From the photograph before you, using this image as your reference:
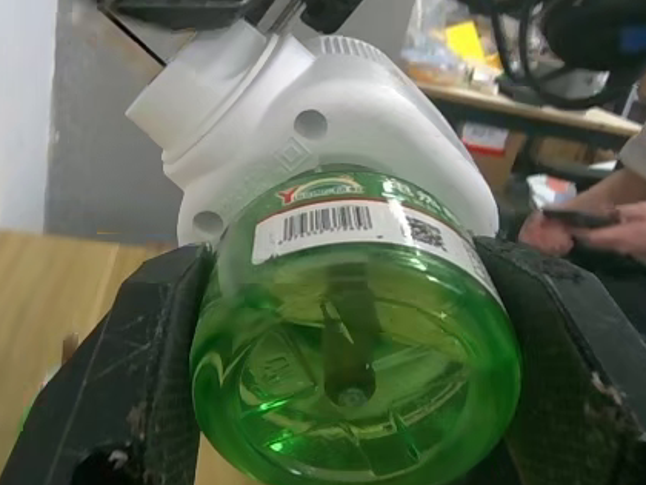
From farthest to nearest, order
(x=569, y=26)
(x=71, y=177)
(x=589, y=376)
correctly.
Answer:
(x=71, y=177), (x=569, y=26), (x=589, y=376)

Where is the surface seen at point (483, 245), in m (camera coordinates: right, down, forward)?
(0.023, 0.000, 0.090)

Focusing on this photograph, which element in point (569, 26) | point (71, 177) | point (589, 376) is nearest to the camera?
point (589, 376)

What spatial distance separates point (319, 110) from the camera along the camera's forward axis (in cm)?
9.8

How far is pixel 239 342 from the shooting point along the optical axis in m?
0.072

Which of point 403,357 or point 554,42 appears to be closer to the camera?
point 403,357

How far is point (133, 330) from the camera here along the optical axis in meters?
0.070

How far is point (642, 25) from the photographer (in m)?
0.277

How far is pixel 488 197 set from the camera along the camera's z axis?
0.108 m

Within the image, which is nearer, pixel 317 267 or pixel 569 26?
pixel 317 267

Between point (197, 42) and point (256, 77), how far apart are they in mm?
11

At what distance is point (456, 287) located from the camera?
0.234 ft

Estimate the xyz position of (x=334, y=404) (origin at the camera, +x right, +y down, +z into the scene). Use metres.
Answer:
(0.001, 0.021, 0.079)

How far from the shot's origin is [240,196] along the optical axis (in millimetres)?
106

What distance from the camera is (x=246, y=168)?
104 millimetres

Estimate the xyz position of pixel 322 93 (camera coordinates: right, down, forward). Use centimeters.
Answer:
(0.0, -2.4, 9.7)

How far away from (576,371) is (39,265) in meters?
0.490

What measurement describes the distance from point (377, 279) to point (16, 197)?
55.2 cm

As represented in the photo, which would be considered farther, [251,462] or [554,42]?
[554,42]

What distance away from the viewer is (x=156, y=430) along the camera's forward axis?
62mm

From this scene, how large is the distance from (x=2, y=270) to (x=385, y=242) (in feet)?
1.531

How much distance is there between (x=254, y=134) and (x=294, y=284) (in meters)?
0.039
